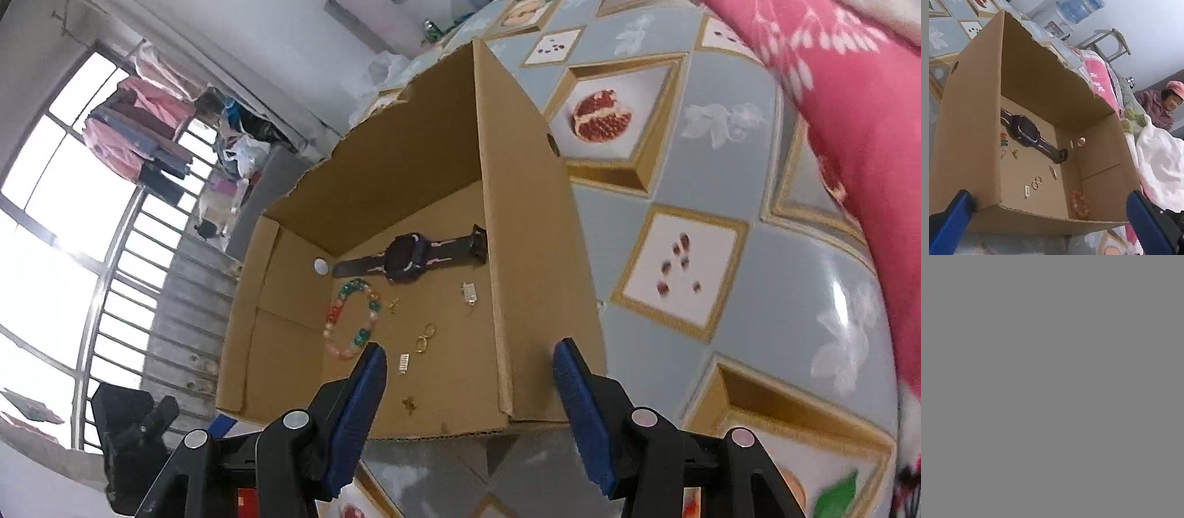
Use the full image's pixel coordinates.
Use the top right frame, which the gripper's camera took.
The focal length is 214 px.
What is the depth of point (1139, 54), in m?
2.235
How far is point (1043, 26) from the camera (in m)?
1.747
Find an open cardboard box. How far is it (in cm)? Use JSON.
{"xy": [965, 148], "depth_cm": 14.5}
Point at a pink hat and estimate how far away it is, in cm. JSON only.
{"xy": [1178, 89], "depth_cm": 150.2}
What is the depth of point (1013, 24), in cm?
22.5
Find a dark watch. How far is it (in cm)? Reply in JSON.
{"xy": [1028, 136], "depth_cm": 31.5}
